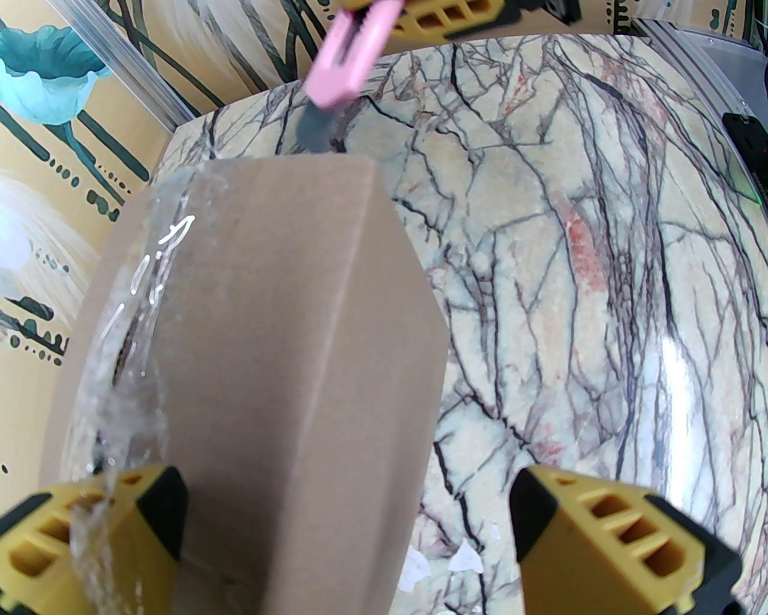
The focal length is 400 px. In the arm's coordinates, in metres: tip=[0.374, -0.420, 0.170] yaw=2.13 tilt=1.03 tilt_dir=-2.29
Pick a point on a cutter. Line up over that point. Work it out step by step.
Cutter: pixel (354, 54)
Spot straight below the gripper: (441, 480)
Error right in the image: about 0.022 m (measured parallel to the ground, though from here the point appears left of the landing spot)
Error up in the image: about 0.135 m
Image right, in the arm's axes = (cos(yaw), sin(yaw)) = (cos(2.13), sin(2.13)) = (-0.531, 0.848)
Image up, in the arm's axes = (-sin(yaw), cos(yaw)) = (-0.848, -0.531)
Move = error right * image right + error up * image up = 0.022 * (-0.531, 0.848) + 0.135 * (-0.848, -0.531) = (-0.126, -0.053) m
Target = tip + move = (0.374, -0.420) + (-0.126, -0.053) = (0.248, -0.473) m
Distance to move = sqrt((-0.126)^2 + (-0.053)^2) = 0.137 m
Already lined up (within 0.02 m)? 0.137 >= 0.02, so no
